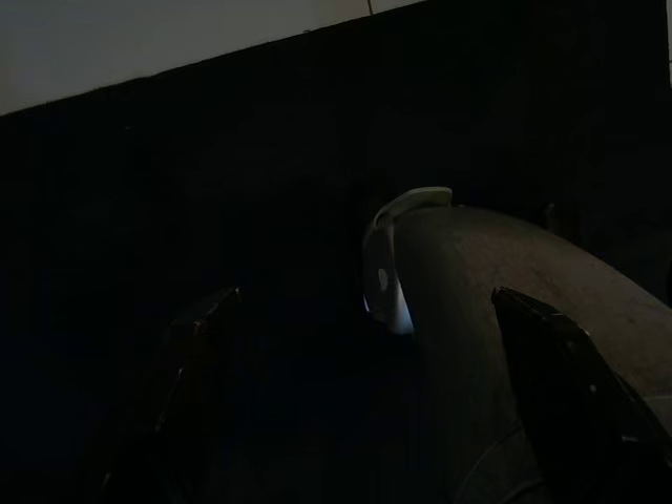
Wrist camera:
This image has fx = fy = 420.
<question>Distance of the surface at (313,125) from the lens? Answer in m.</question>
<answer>~0.576 m</answer>
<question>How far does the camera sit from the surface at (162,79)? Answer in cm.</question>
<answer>~55.3 cm</answer>
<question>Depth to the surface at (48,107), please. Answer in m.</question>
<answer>~0.543 m</answer>
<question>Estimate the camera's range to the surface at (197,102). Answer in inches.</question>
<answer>~21.9 in</answer>
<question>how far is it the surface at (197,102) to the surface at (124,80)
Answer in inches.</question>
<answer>~3.7 in</answer>
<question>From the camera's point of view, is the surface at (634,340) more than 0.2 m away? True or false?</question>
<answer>false</answer>
